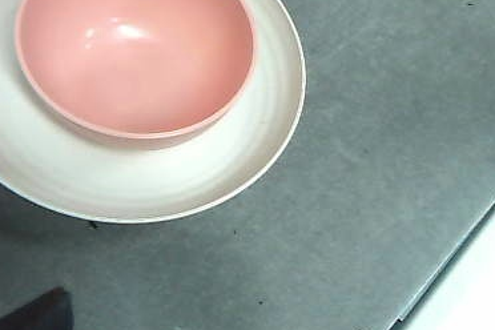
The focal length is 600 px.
In the direction the fingers point, how far is the plate seen at x=84, y=174 ahead of the jaws in cm? -> I'd say 19.7cm.
Are my fingertips within 60cm of the bowl seen at x=135, y=35? Return a boolean. -> true
which way to nudge the arm for the plate seen at x=84, y=174, left or right -> I'm going with left.
